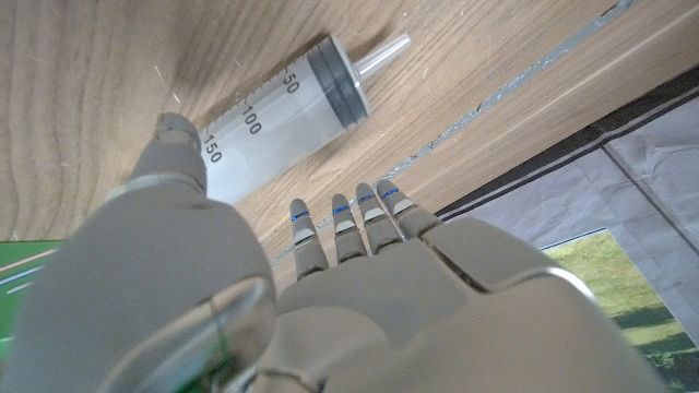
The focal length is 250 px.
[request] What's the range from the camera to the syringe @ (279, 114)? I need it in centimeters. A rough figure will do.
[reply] 14 centimeters
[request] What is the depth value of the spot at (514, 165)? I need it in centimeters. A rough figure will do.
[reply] 45 centimeters
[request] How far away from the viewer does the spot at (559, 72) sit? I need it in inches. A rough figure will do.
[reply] 10 inches
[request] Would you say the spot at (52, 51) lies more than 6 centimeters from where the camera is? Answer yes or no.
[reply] yes
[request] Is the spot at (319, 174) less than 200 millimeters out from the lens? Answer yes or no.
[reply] no
